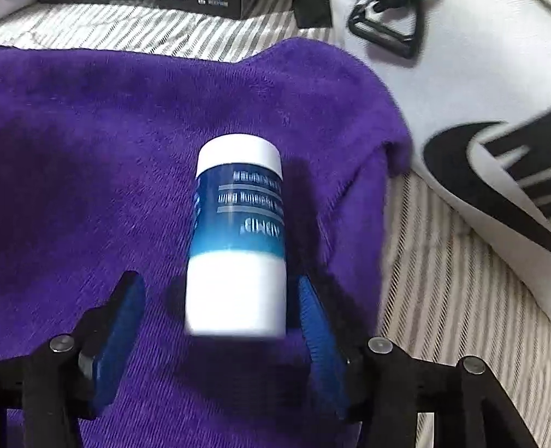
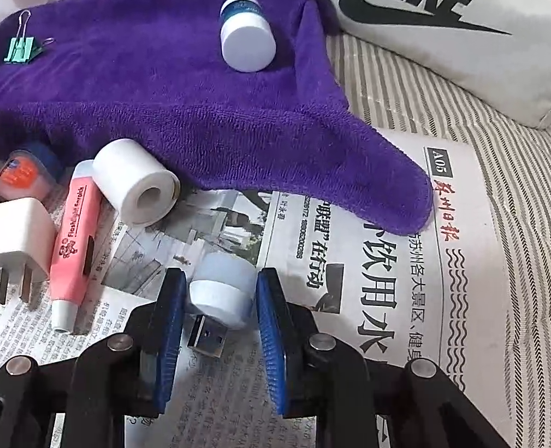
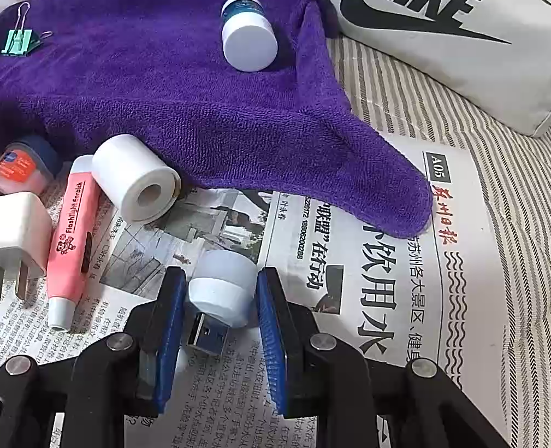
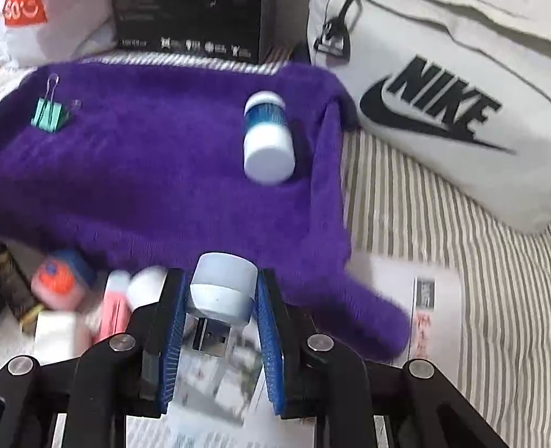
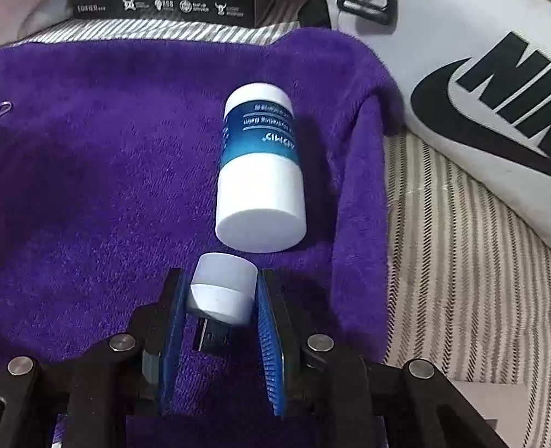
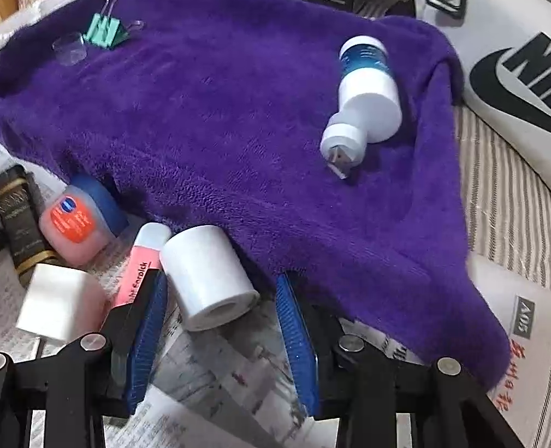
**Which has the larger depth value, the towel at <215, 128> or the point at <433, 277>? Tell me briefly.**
The towel at <215, 128> is farther.

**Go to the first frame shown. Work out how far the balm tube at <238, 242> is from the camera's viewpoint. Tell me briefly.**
Depth: 0.110 m.

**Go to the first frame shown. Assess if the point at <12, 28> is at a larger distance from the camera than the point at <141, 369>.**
Yes

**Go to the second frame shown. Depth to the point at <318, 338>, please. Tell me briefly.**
About 0.084 m.

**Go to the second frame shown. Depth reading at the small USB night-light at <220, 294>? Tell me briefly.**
Looks like 0.105 m.

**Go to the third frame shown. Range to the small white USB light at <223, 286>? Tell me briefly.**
Roughly 0.106 m.

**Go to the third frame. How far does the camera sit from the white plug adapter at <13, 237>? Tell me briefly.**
The depth is 0.099 m.

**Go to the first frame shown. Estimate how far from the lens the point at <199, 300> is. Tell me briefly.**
Approximately 0.105 m.

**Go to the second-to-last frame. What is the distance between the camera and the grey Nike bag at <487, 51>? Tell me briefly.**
Somewhere near 0.124 m.

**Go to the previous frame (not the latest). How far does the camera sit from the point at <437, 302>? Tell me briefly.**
That's 0.146 m.

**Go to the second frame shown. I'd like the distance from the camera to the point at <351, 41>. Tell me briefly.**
It's 0.267 m away.

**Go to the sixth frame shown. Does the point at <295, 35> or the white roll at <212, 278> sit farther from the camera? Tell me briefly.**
It would be the point at <295, 35>.

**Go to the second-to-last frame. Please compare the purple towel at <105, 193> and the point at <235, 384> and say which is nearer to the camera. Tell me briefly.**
It looks like the point at <235, 384> is nearer.

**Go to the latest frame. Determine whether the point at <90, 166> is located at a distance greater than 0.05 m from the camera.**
Yes

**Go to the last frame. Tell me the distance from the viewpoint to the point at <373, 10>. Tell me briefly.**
Roughly 0.335 m.

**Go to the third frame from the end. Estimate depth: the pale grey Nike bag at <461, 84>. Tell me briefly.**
I'd estimate 0.217 m.

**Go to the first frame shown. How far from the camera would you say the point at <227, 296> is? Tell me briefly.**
About 0.104 m from the camera.

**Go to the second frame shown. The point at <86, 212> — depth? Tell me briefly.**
About 0.129 m.

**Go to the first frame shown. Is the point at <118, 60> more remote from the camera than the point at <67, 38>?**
No

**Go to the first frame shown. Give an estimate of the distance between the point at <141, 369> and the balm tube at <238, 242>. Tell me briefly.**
Somewhere around 0.068 m.

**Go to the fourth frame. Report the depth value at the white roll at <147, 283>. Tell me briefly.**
Maybe 0.161 m.

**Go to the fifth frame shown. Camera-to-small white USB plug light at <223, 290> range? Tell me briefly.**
The depth is 0.106 m.

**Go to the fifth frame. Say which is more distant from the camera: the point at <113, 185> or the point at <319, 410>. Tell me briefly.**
My answer is the point at <113, 185>.

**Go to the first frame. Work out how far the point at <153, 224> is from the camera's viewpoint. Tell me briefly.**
Its depth is about 0.144 m.

